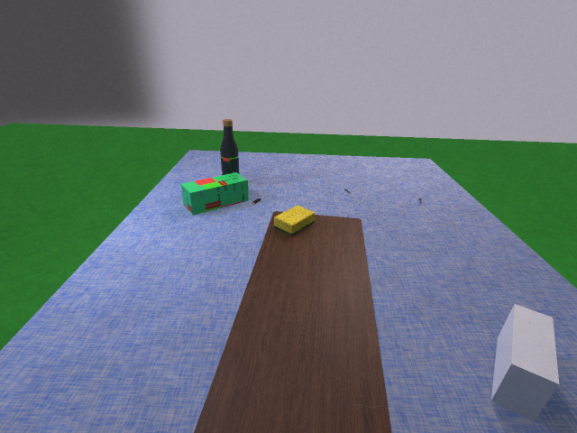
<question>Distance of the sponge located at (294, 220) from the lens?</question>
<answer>~87.6 centimetres</answer>
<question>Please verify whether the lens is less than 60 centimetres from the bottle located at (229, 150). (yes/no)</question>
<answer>no</answer>
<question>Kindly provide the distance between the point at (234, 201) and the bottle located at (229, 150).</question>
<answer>~17.3 centimetres</answer>
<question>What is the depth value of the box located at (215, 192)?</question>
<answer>~96.9 centimetres</answer>
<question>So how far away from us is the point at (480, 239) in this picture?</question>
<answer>~88.9 centimetres</answer>
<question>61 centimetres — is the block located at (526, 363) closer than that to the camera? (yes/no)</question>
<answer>yes</answer>
